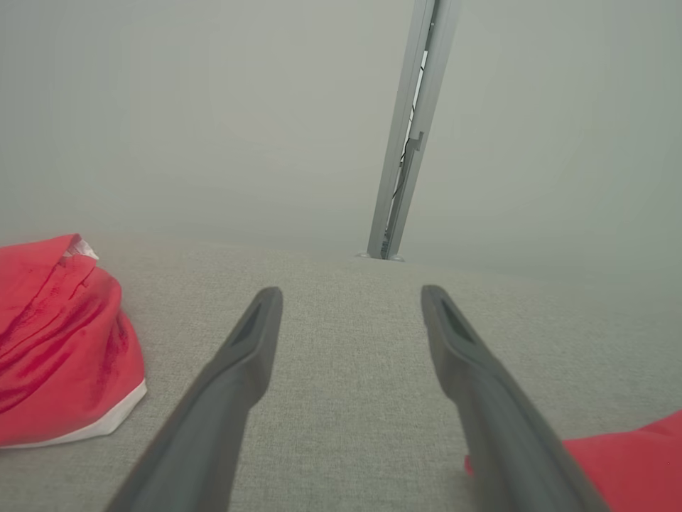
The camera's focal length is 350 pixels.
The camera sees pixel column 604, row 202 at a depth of 72cm.
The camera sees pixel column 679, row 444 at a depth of 21cm.
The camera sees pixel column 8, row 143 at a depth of 63cm.
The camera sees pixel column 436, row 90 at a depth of 63cm.
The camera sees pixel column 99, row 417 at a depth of 20cm.
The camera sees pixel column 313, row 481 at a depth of 19cm.
